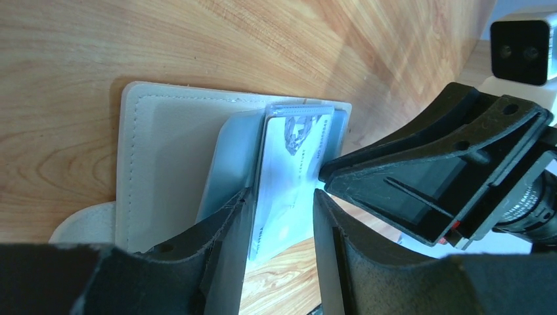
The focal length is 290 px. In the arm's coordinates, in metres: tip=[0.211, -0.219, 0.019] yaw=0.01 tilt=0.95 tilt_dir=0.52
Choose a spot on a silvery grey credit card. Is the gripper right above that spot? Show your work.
Silvery grey credit card: at (289, 170)
Spot straight below the gripper: (269, 188)
Error right in the picture ~ 0.017 m
Error up in the picture ~ 0.004 m
Picture right, in the arm's axes = (cos(yaw), sin(yaw)) = (cos(0.01), sin(0.01)) = (1.000, 0.010)
Picture up, in the arm's axes = (-sin(yaw), cos(yaw)) = (-0.010, 1.000)
Move = error right * picture right + error up * picture up = 0.017 * (1.000, 0.010) + 0.004 * (-0.010, 1.000) = (0.017, 0.004) m
New position = tip + move = (0.211, -0.219) + (0.017, 0.004) = (0.228, -0.215) m
Length of the move = sqrt(0.017**2 + 0.004**2) = 0.017 m
Lined up (within 0.02 m)? 0.017 < 0.02, so yes
